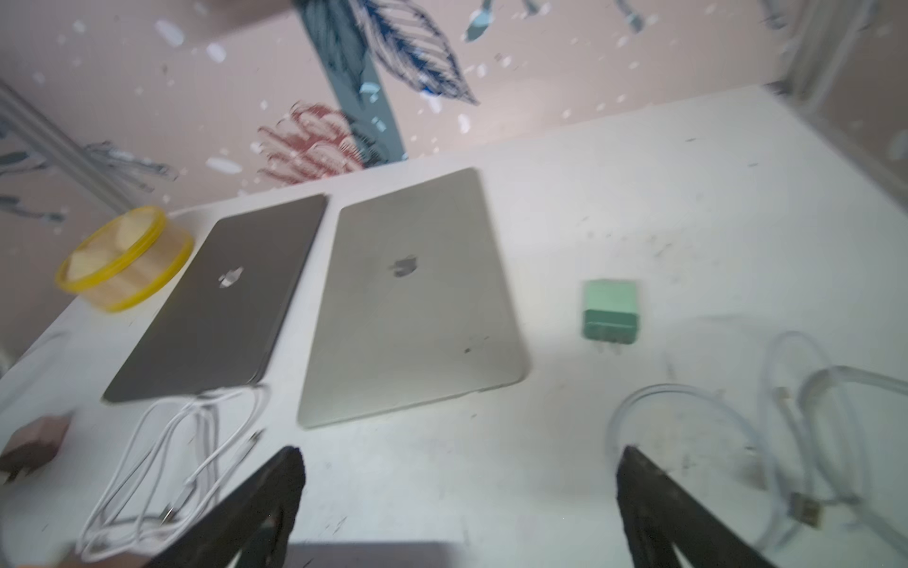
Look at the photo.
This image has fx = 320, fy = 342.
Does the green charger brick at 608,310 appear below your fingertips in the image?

No.

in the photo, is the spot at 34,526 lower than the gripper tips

Yes.

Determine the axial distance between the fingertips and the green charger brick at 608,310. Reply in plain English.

Looking down the gripper's axis, the fingertips are behind the green charger brick at 608,310 by 0.167 metres.

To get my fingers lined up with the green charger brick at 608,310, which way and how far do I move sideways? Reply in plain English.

The side-to-side move that centers the gripper on the green charger brick at 608,310 is 0.128 metres right.

